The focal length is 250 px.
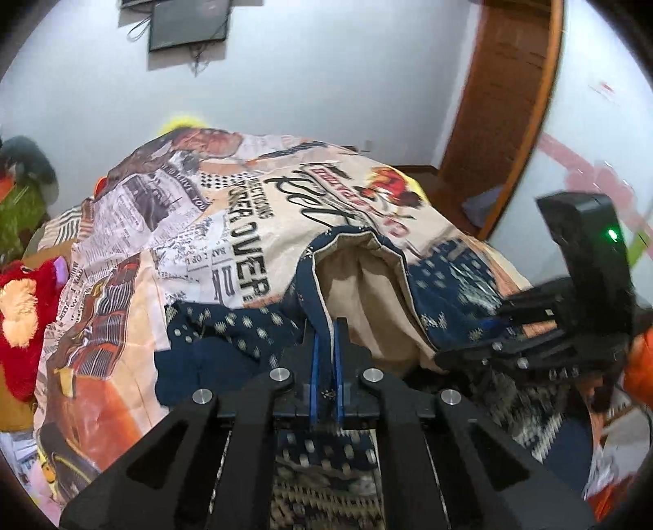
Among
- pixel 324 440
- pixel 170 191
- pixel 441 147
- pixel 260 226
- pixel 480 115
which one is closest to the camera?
pixel 324 440

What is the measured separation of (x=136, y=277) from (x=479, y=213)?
1844 mm

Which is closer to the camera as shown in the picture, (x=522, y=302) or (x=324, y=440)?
(x=522, y=302)

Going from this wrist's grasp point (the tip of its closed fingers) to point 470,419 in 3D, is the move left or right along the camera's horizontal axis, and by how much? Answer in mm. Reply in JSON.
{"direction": "right", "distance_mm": 43}

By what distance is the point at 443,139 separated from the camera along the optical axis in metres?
1.937

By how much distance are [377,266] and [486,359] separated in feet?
0.332

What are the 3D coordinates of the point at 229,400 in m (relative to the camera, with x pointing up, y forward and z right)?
(-0.045, 0.068, -0.032)

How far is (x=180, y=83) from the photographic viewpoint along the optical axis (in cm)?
84.9

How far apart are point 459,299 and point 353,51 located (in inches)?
61.74

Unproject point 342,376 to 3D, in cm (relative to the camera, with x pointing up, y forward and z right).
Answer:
(-3.9, 7.9, 0.5)

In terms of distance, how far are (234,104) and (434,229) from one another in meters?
1.244

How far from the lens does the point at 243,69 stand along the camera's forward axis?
963mm

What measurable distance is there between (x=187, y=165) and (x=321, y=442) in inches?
22.65

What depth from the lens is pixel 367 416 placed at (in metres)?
0.066

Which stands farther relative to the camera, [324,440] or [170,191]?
[170,191]

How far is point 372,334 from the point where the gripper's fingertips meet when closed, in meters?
0.059

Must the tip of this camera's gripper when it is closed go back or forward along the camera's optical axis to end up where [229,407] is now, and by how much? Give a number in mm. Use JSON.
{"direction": "back", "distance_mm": 66}

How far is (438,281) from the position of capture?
0.296 metres

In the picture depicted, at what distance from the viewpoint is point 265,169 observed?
55.7 cm

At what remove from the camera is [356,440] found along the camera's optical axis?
18.0 cm

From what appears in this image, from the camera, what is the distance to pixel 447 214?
5.313 ft

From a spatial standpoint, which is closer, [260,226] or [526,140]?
[260,226]

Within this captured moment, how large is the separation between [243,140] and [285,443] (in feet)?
2.211

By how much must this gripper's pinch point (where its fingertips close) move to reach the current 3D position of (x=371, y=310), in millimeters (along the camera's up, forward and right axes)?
(0, 42, 31)

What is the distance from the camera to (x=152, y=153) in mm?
482

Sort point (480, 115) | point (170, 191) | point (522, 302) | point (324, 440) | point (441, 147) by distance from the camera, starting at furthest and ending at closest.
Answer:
1. point (441, 147)
2. point (480, 115)
3. point (170, 191)
4. point (324, 440)
5. point (522, 302)

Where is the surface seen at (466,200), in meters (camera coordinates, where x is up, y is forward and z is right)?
(0.475, 1.671, 1.063)
